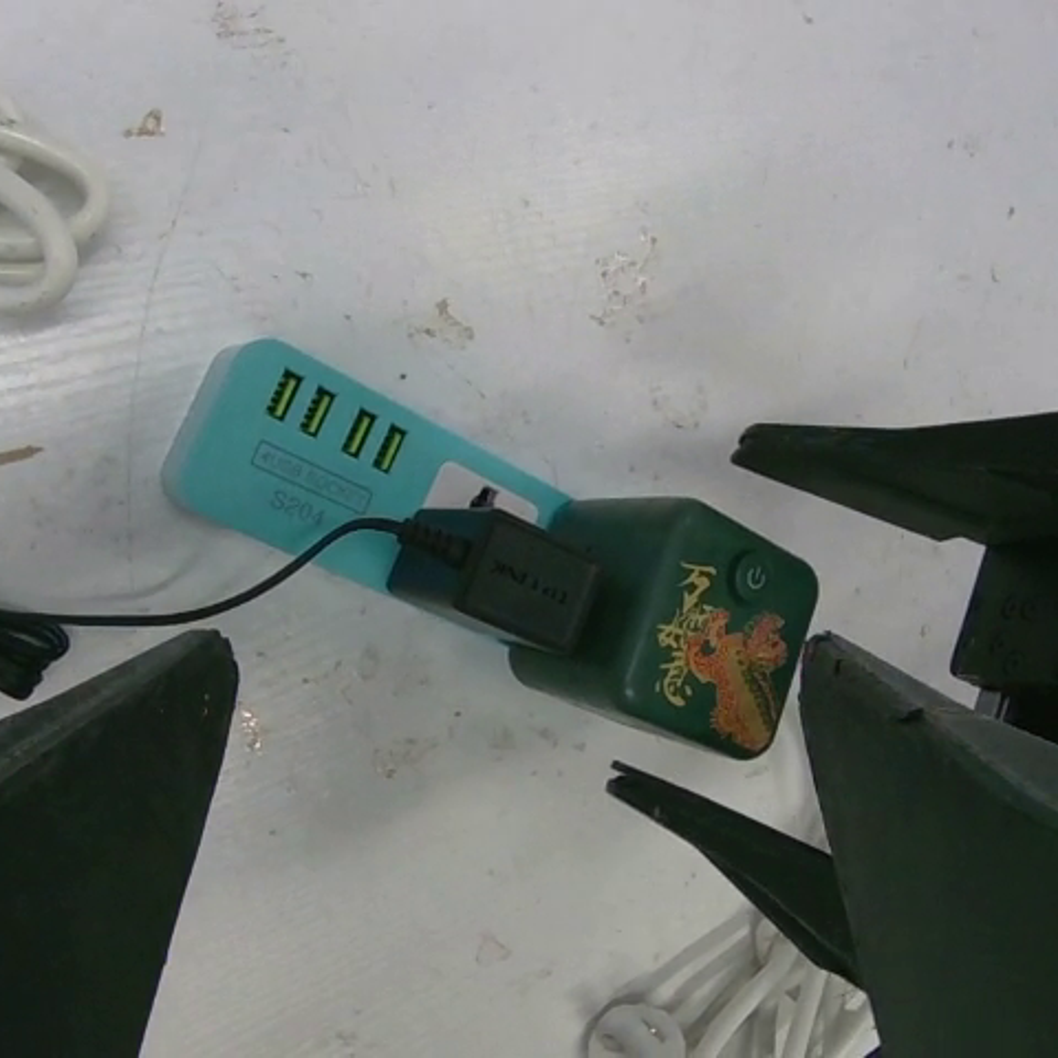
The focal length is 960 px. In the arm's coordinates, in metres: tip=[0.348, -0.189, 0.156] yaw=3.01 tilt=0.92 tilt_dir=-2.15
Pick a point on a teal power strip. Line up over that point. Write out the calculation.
Teal power strip: at (300, 452)
Spot straight below the gripper: (303, 569)
Error right in the picture ≈ -0.003 m
Error up in the picture ≈ 0.032 m
Picture right, in the arm's axes = (cos(yaw), sin(yaw)) = (cos(3.01), sin(3.01)) = (-0.991, 0.131)
Picture up, in the arm's axes = (-sin(yaw), cos(yaw)) = (-0.131, -0.991)
Move = error right × picture right + error up × picture up = -0.003 × (-0.991, 0.131) + 0.032 × (-0.131, -0.991) = (-0.001, -0.032) m
Target = tip + move = (0.348, -0.189) + (-0.001, -0.032) = (0.347, -0.221) m
Distance to move = √((-0.001)² + (-0.032)²) = 0.032 m
Already lined up (within 0.02 m)? 0.032 ≥ 0.02, so no
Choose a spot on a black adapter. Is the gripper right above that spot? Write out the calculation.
Black adapter: at (483, 571)
Spot straight below the gripper: (303, 569)
Error right in the picture ≈ 0.026 m
Error up in the picture ≈ 0.004 m
Picture right, in the arm's axes = (cos(yaw), sin(yaw)) = (cos(3.01), sin(3.01)) = (-0.991, 0.131)
Picture up, in the arm's axes = (-sin(yaw), cos(yaw)) = (-0.131, -0.991)
Move = error right × picture right + error up × picture up = 0.026 × (-0.991, 0.131) + 0.004 × (-0.131, -0.991) = (-0.026, -0.001) m
Target = tip + move = (0.348, -0.189) + (-0.026, -0.001) = (0.322, -0.190) m
Distance to move = √((-0.026)² + (-0.001)²) = 0.026 m
Lined up (within 0.02 m)? 0.026 ≥ 0.02, so no
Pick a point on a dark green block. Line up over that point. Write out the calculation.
Dark green block: at (684, 662)
Spot straight below the gripper: (303, 569)
Error right in the picture ≈ 0.074 m
Error up in the picture ≈ -0.019 m
Picture right, in the arm's axes = (cos(yaw), sin(yaw)) = (cos(3.01), sin(3.01)) = (-0.991, 0.131)
Picture up, in the arm's axes = (-sin(yaw), cos(yaw)) = (-0.131, -0.991)
Move = error right × picture right + error up × picture up = 0.074 × (-0.991, 0.131) + (-0.019) × (-0.131, -0.991) = (-0.071, 0.029) m
Target = tip + move = (0.348, -0.189) + (-0.071, 0.029) = (0.277, -0.160) m
Distance to move = √((-0.071)² + 0.029²) = 0.077 m
Already lined up (within 0.02 m)? 0.077 ≥ 0.02, so no
